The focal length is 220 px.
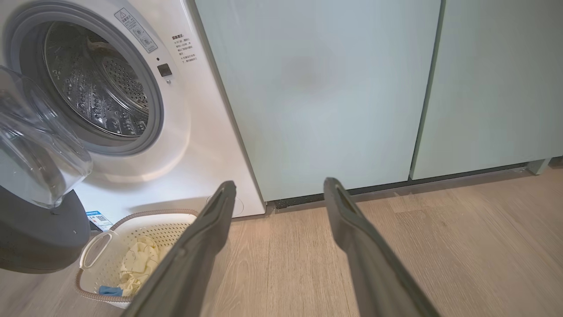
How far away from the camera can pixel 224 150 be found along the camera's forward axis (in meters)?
0.534

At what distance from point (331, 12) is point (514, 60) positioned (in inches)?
15.49

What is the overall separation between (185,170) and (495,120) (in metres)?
0.775

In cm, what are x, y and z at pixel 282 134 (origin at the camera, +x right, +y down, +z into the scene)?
(0.3, -5.6, 50.8)

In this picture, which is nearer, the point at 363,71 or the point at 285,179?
the point at 363,71

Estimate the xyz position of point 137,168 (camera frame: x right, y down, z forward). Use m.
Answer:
(-0.397, 0.029, 0.592)

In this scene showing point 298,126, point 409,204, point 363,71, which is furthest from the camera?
point 409,204

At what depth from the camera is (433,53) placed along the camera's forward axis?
15.99 inches

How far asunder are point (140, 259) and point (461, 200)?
90.8 cm

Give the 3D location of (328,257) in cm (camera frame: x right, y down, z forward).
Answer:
(12.4, 25.7, 56.0)

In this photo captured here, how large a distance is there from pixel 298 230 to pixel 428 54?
1.744ft

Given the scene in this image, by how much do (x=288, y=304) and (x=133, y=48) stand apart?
2.064ft

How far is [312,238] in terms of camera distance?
2.021 feet

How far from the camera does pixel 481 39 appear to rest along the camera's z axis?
389 millimetres

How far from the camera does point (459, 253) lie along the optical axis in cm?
50.0

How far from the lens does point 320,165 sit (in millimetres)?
567

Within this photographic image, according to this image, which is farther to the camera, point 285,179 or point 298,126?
point 285,179

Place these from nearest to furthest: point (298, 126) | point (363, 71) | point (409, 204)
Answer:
point (363, 71) < point (298, 126) < point (409, 204)

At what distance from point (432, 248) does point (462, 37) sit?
0.470 meters

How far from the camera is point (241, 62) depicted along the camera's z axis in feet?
1.354

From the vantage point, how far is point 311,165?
56.6 cm

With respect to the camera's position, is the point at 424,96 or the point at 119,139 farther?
the point at 119,139

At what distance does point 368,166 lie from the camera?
0.572 metres
